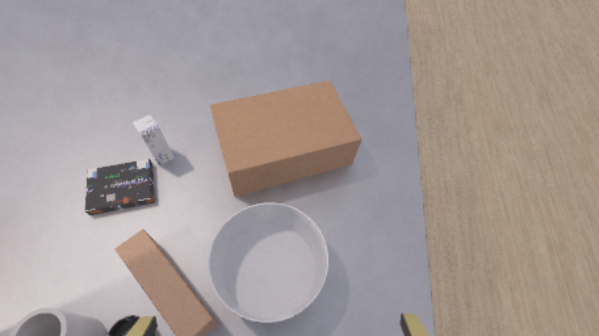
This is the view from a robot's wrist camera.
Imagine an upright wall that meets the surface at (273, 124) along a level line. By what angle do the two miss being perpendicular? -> 0 deg
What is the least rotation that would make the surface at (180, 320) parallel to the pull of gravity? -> 90 deg
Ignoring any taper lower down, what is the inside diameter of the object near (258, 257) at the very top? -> 3.7 in
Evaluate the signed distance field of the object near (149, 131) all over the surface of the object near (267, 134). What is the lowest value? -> 2.0 in
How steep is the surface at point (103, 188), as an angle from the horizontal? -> 0 deg
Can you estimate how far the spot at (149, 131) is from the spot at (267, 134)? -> 4.3 in
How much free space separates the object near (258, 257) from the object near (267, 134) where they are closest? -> 1.3 in
